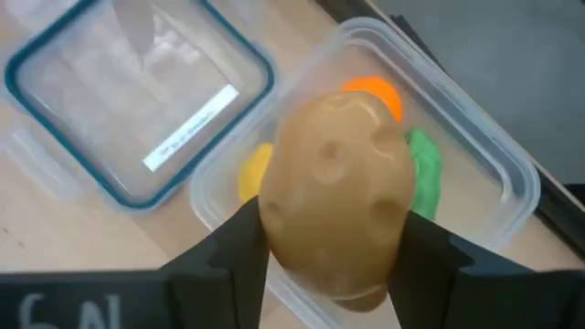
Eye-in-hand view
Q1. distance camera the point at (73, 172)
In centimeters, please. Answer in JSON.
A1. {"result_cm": 23.9}

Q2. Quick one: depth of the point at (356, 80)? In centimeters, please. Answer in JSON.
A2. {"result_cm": 21.7}

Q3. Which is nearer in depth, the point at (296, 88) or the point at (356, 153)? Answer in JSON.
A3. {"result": "point at (356, 153)"}

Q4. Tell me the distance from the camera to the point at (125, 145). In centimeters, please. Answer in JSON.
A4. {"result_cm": 24.1}

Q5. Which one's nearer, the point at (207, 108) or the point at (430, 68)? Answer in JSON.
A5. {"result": "point at (430, 68)"}

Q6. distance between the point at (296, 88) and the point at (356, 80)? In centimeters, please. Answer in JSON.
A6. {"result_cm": 5.1}

